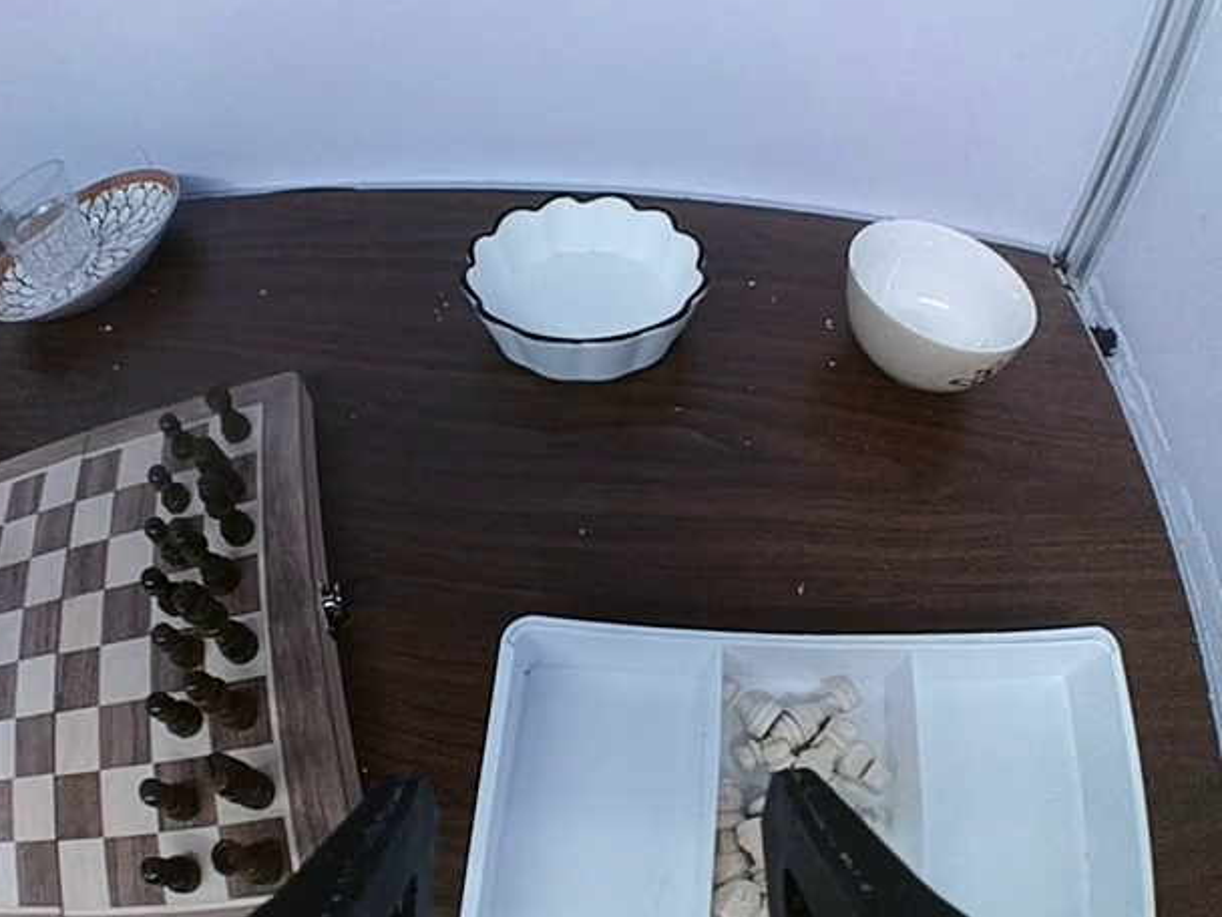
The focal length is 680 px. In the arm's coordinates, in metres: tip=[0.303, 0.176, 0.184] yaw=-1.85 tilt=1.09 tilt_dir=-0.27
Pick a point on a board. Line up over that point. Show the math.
Board: pixel (49, 666)
Where the gripper would land: (615, 870)
Offset right in the image ≈ -0.270 m
Offset up in the image ≈ 0.059 m
Image right, in the arm's axes = (cos(yaw), sin(yaw)) = (cos(-1.85), sin(-1.85)) = (-0.276, -0.961)
Image up, in the arm's axes = (-sin(yaw), cos(yaw)) = (0.961, -0.276)
Move = offset right * image right + offset up * image up = -0.270 * (-0.276, -0.961) + 0.059 * (0.961, -0.276) = (0.131, 0.243) m
Target = tip + move = (0.303, 0.176) + (0.131, 0.243) = (0.434, 0.419) m
Distance to move = sqrt(0.131^2 + 0.243^2) = 0.276 m
Already lined up (within 0.02 m)? 0.276 >= 0.02, so no
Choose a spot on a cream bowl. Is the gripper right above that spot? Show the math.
Cream bowl: pixel (943, 314)
Where the gripper would land: (615, 870)
Offset right in the image ≈ 0.218 m
Offset up in the image ≈ 0.289 m
Image right, in the arm's axes = (cos(yaw), sin(yaw)) = (cos(-1.85), sin(-1.85)) = (-0.276, -0.961)
Image up, in the arm's axes = (-sin(yaw), cos(yaw)) = (0.961, -0.276)
Move = offset right * image right + offset up * image up = 0.218 * (-0.276, -0.961) + 0.289 * (0.961, -0.276) = (0.218, -0.289) m
Target = tip + move = (0.303, 0.176) + (0.218, -0.289) = (0.521, -0.113) m
Distance to move = sqrt(0.218^2 + (-0.289)^2) = 0.362 m
Lined up (within 0.02 m)? 0.362 >= 0.02, so no
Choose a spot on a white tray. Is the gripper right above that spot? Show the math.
White tray: pixel (1005, 732)
Where the gripper would land: (615, 870)
Offset right in the image ≈ 0.177 m
Offset up in the image ≈ 0.038 m
Image right, in the arm's axes = (cos(yaw), sin(yaw)) = (cos(-1.85), sin(-1.85)) = (-0.276, -0.961)
Image up, in the arm's axes = (-sin(yaw), cos(yaw)) = (0.961, -0.276)
Move = offset right * image right + offset up * image up = 0.177 * (-0.276, -0.961) + 0.038 * (0.961, -0.276) = (-0.012, -0.181) m
Target = tip + move = (0.303, 0.176) + (-0.012, -0.181) = (0.291, -0.005) m
Distance to move = sqrt((-0.012)^2 + (-0.181)^2) = 0.181 m
Lined up (within 0.02 m)? 0.181 >= 0.02, so no
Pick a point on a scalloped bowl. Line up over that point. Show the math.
Scalloped bowl: pixel (585, 290)
Where the gripper would land: (615, 870)
Offset right in the image ≈ -0.008 m
Offset up in the image ≈ 0.323 m
Image right, in the arm's axes = (cos(yaw), sin(yaw)) = (cos(-1.85), sin(-1.85)) = (-0.276, -0.961)
Image up, in the arm's axes = (-sin(yaw), cos(yaw)) = (0.961, -0.276)
Move = offset right * image right + offset up * image up = -0.008 * (-0.276, -0.961) + 0.323 * (0.961, -0.276) = (0.313, -0.081) m
Target = tip + move = (0.303, 0.176) + (0.313, -0.081) = (0.616, 0.095) m
Distance to move = sqrt(0.313^2 + (-0.081)^2) = 0.323 m
Already lined up (within 0.02 m)? 0.323 >= 0.02, so no
